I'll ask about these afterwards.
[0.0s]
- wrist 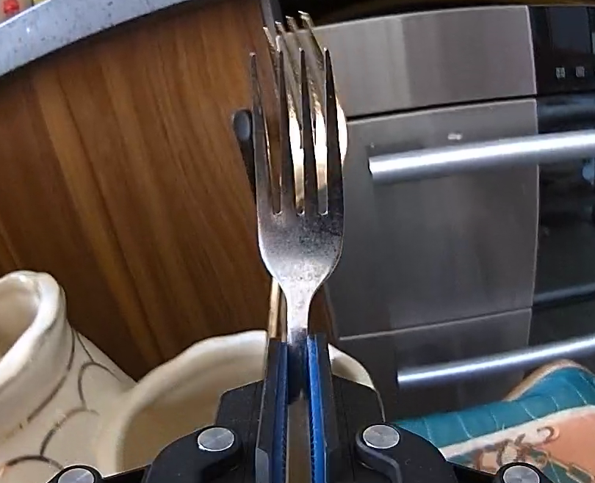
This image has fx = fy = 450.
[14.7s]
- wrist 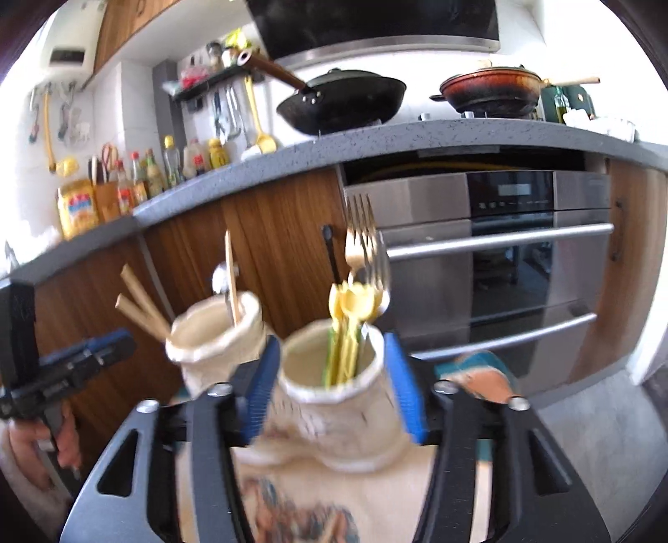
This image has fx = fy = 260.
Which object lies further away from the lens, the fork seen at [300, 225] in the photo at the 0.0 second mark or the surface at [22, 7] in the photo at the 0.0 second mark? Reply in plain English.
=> The surface at [22, 7] in the photo at the 0.0 second mark is further.
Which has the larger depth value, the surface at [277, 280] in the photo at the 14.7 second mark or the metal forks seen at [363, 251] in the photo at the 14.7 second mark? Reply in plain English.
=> The surface at [277, 280] in the photo at the 14.7 second mark, by depth.
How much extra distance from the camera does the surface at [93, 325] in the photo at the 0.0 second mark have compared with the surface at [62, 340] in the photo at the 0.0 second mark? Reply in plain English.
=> Depth difference is 34.6 cm.
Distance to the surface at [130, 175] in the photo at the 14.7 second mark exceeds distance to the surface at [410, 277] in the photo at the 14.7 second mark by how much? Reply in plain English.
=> Approximately 20.4 cm.
